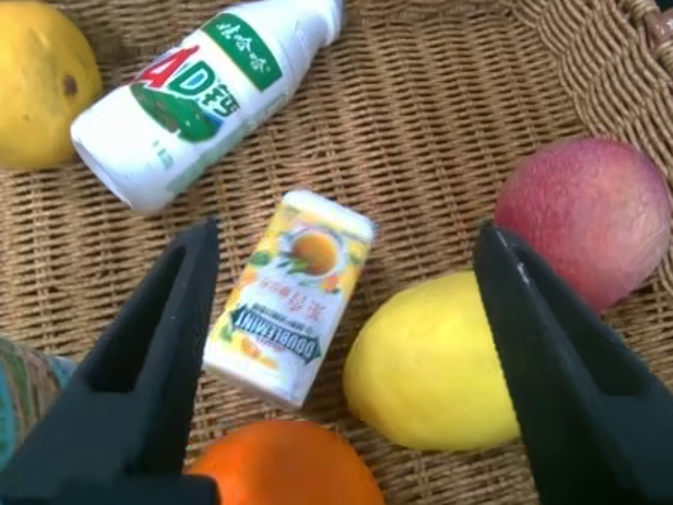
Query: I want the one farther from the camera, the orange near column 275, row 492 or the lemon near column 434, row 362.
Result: lemon
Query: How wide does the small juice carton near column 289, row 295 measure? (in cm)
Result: 4.0
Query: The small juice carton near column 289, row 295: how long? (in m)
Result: 0.081
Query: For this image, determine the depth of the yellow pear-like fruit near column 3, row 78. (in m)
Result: 0.192
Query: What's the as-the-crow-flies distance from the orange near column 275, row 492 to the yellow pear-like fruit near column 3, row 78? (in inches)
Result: 7.3
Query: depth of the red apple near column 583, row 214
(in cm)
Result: 18.3
